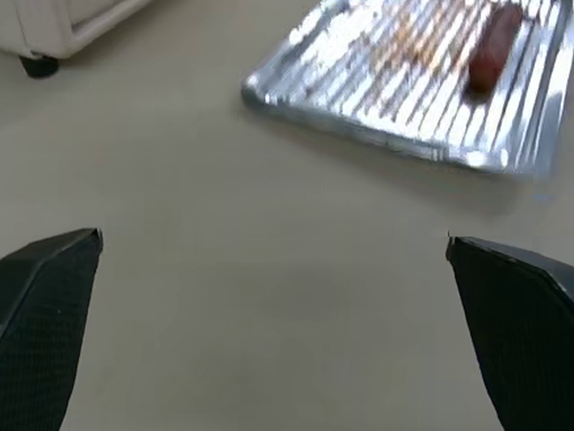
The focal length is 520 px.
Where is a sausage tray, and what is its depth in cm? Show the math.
Location: (372, 70)
Edges: (300, 24), (567, 82)
Span in the image = √((567 - 300)² + (82 - 24)²) = 273 px
Actual span ≈ 14.6 cm
Distance from the camera = focal length · actual span / span in the image = 520 · 14.6 / 273 = 27.8 cm
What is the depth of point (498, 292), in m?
0.083
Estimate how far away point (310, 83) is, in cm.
26.7
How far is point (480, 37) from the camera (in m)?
0.293
